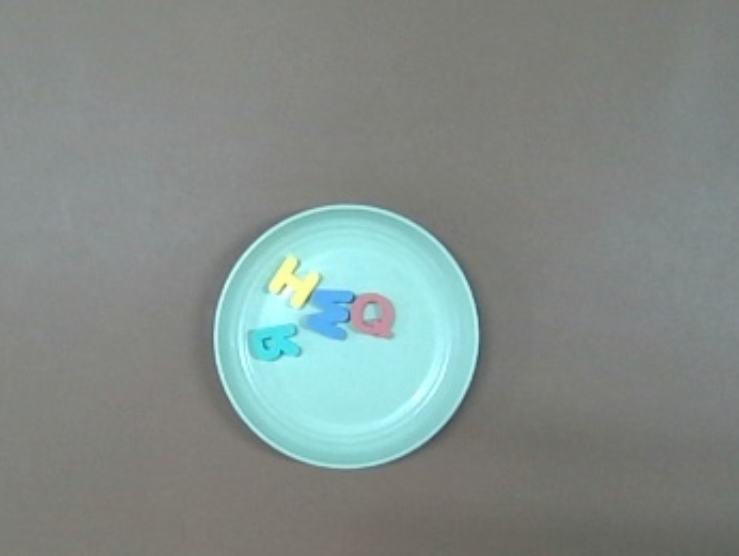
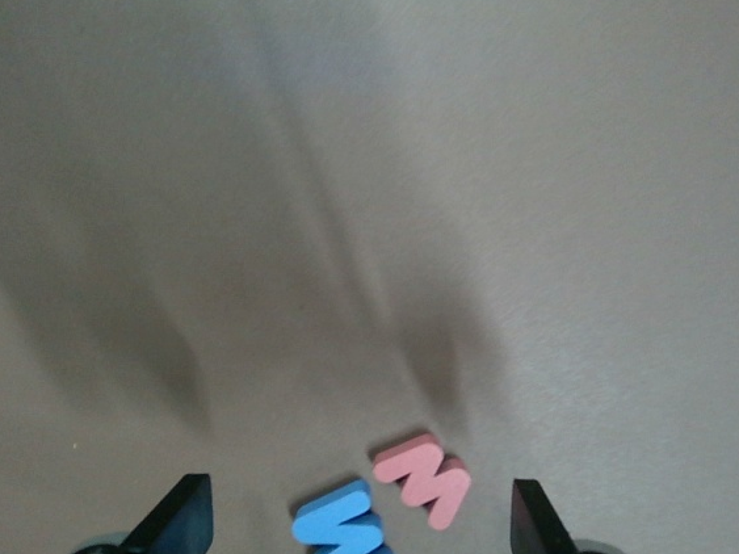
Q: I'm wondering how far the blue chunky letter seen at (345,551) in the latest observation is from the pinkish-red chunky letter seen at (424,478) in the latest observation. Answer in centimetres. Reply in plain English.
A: ~4.0 centimetres
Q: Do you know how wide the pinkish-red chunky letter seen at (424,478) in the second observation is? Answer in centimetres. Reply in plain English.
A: Probably around 3.3 centimetres.
